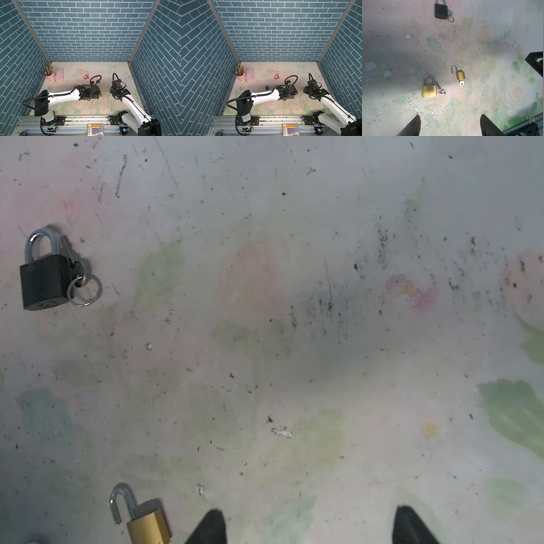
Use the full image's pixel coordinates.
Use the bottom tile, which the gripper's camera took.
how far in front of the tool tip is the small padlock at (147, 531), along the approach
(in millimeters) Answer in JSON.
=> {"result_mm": 68}
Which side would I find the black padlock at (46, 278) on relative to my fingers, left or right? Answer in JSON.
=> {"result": "left"}
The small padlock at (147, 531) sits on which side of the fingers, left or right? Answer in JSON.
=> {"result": "left"}
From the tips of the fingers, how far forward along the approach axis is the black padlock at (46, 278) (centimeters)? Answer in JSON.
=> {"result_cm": 15.4}
